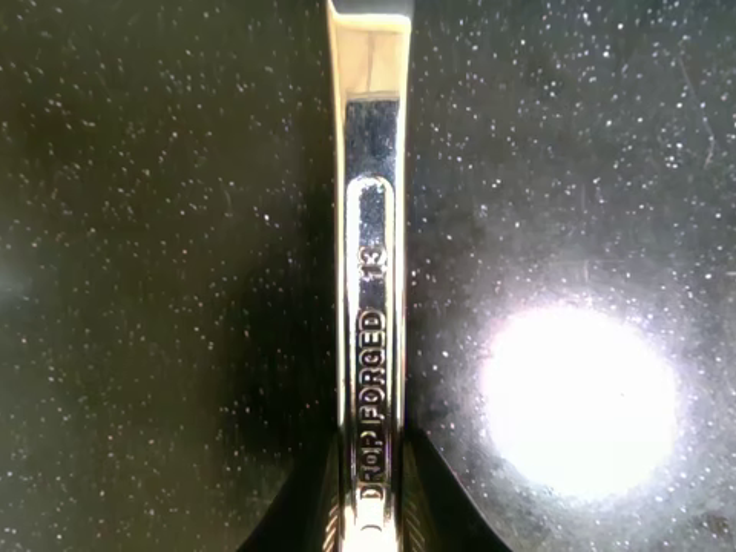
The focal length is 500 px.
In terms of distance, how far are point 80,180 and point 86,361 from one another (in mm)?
34

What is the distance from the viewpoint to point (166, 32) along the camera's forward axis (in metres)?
0.086

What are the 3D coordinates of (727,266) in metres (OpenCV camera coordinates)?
(0.066, -0.002, 0.092)

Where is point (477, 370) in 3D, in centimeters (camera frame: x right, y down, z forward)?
(2.0, 1.8, 9.3)

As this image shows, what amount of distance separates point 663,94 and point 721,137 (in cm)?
1.3

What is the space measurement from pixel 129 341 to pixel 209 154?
0.124 ft

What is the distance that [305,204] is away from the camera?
0.089 m

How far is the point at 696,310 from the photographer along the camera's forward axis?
0.093 metres

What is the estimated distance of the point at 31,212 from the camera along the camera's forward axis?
0.291 feet

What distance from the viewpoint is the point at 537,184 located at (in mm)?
90

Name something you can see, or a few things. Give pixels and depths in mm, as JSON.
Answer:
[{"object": "chrome wrench", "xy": [371, 230], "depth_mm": 87}]

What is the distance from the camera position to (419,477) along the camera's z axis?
0.076 metres

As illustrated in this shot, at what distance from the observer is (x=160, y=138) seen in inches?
3.45

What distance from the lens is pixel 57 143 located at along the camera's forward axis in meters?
0.087

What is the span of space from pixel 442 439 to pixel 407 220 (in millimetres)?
42
